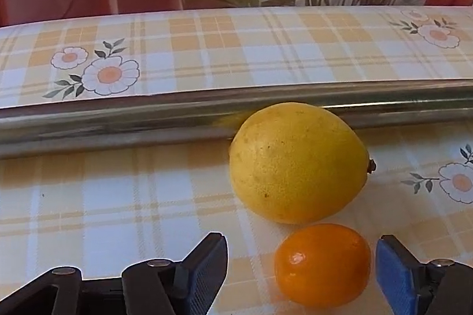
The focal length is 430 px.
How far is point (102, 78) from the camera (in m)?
0.254
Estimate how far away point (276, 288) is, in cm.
18.2
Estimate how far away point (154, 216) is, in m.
0.195
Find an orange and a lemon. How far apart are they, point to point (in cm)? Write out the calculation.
Orange: at (321, 262), depth ~ 16.5 cm
Lemon: at (299, 163), depth ~ 17.6 cm
Gap in the image plane ~ 3.9 cm
Depth gap = 17.6 - 16.5 = 1.1 cm
Distance = sqrt(gap in the image plane**2 + depth gap**2) = sqrt(3.9**2 + 1.1**2) = 4.1 cm
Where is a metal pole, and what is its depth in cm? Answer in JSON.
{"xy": [183, 116], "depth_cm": 21.1}
